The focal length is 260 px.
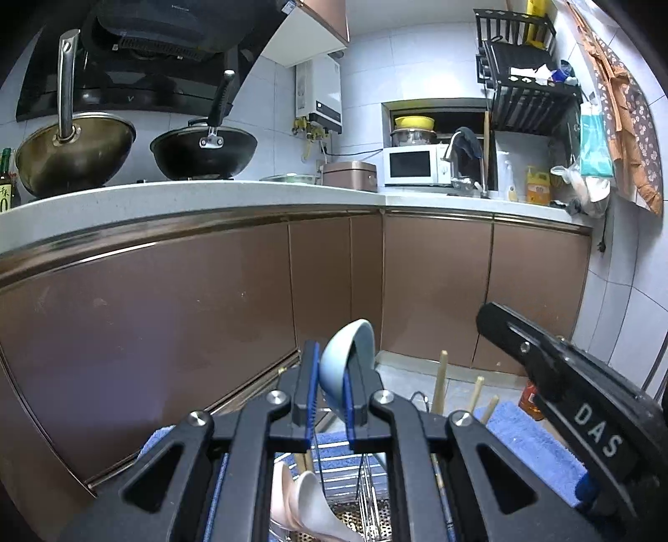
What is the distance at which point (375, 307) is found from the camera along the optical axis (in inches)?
41.39

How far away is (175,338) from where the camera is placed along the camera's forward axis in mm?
328

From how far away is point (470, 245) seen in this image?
866 millimetres

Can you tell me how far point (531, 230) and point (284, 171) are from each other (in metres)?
1.202

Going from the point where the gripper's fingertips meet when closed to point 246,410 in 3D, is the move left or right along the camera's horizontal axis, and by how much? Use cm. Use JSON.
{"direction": "left", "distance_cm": 2.6}

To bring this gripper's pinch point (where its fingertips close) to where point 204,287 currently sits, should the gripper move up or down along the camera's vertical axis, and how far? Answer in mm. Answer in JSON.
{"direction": "up", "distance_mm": 25}

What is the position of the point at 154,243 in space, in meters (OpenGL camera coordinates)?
(-0.238, 0.051, -0.284)

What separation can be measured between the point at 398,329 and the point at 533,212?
30.19 inches

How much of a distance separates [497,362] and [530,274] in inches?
15.78

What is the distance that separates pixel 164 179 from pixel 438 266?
109.4 centimetres

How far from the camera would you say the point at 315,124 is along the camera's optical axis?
4.223 ft

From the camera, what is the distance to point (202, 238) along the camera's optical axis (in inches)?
13.89

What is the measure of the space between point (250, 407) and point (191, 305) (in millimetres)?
333

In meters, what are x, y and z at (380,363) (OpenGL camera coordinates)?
(0.248, -0.410, -1.210)

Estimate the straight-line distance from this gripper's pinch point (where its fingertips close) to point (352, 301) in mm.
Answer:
724

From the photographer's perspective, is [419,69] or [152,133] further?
[419,69]

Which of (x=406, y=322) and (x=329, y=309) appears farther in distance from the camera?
(x=406, y=322)

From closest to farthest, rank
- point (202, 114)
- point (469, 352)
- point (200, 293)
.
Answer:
point (200, 293) < point (202, 114) < point (469, 352)

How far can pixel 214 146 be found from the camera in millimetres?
516

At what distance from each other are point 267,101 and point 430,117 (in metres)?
1.042

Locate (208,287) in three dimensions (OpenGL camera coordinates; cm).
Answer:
(-19.4, -1.0, -37.5)

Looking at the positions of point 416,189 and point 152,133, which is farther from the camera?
point 416,189

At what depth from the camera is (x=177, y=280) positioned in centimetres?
32.5

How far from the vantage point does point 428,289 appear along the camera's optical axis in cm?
100.0

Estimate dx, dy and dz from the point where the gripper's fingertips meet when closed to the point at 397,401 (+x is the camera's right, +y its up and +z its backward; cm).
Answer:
(2.3, -0.6, 5.3)

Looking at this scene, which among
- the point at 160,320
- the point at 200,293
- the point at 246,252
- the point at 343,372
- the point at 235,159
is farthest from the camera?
the point at 235,159

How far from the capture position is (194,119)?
573 mm
